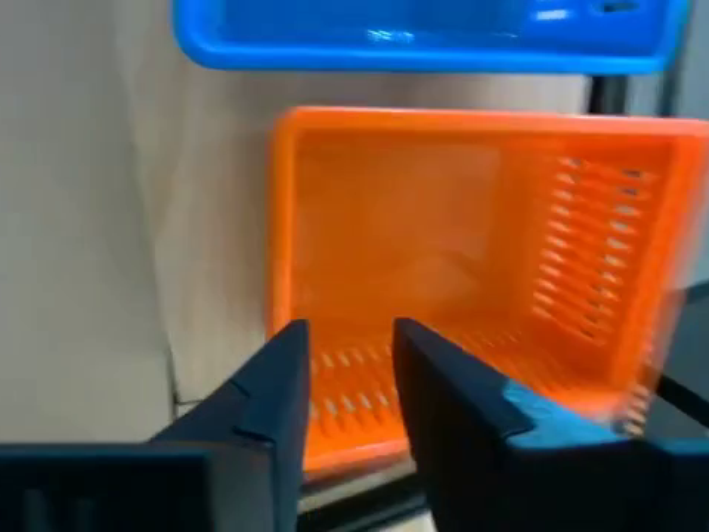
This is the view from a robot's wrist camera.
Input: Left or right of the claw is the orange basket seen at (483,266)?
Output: The answer is right.
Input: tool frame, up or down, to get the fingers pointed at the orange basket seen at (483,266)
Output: Go down.
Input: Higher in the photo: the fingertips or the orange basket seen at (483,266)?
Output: In the photo, the orange basket seen at (483,266) appears higher than the fingertips.
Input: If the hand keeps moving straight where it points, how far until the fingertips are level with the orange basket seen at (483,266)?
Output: About 151 mm along the axis.
